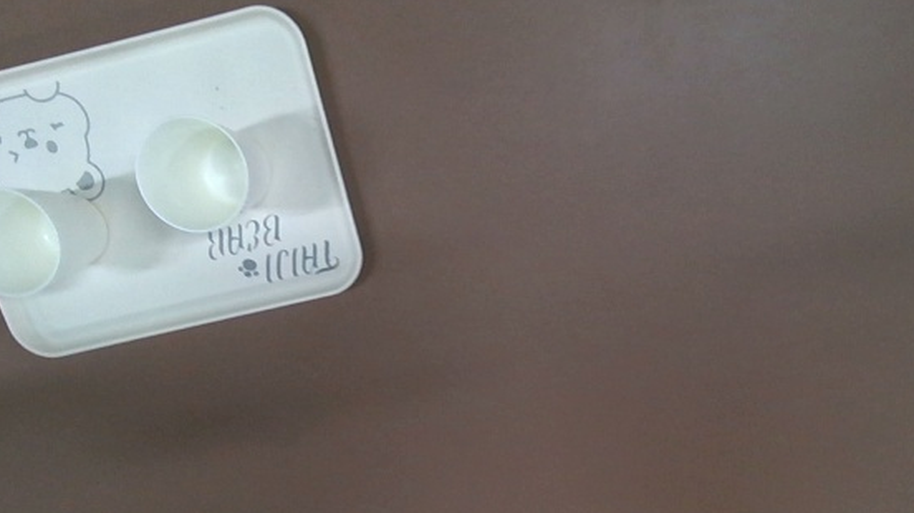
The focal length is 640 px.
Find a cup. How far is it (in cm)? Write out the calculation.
Location: (17, 244)
Edges: (26, 192), (26, 295)
Size in the image = 295 − 192 = 103 px
Real size ≈ 7.7 cm
Depth = focal length × real size ÷ size in the image = 640 × 7.7 ÷ 103 = 47.8 cm
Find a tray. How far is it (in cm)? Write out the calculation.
Location: (62, 121)
Edges: (108, 44), (181, 328)
Size in the image = √((181 − 108)² + (328 − 44)²) = 293 px
Real size ≈ 22.6 cm
Depth = focal length × real size ÷ size in the image = 640 × 22.6 ÷ 293 = 49.4 cm
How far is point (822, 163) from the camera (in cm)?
50.1
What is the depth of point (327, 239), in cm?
52.3
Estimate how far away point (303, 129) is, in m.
0.500
